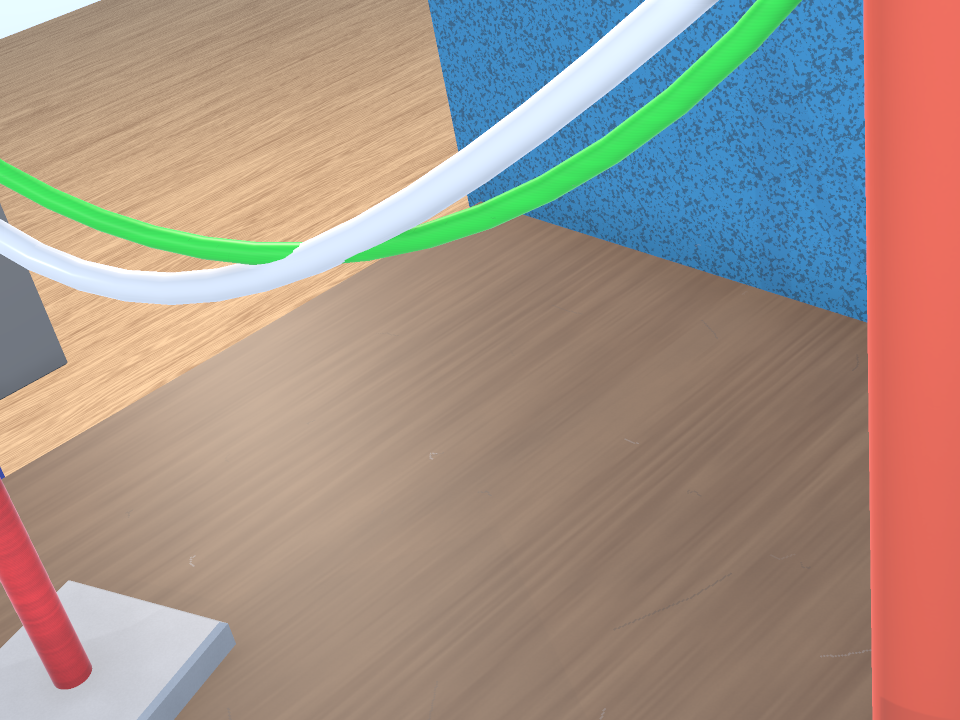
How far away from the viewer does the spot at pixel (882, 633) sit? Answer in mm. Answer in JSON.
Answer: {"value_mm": 258}
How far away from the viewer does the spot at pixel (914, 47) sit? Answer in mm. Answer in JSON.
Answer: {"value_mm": 186}
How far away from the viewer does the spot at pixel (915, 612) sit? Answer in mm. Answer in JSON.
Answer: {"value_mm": 246}
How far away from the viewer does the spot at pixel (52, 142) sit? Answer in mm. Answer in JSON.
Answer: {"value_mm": 3593}
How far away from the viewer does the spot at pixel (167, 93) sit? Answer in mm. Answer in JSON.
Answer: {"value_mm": 3774}
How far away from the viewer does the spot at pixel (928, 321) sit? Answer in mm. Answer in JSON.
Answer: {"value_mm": 209}
